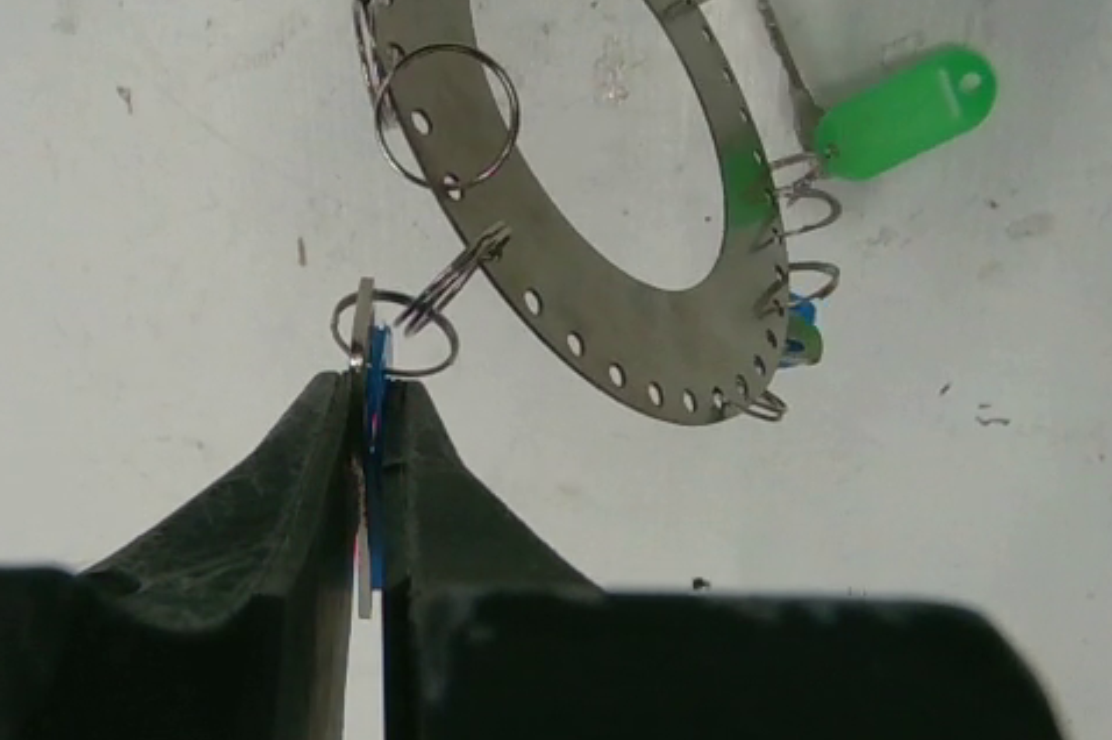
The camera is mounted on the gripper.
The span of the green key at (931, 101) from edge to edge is 2 cm.
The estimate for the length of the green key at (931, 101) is 5 cm.
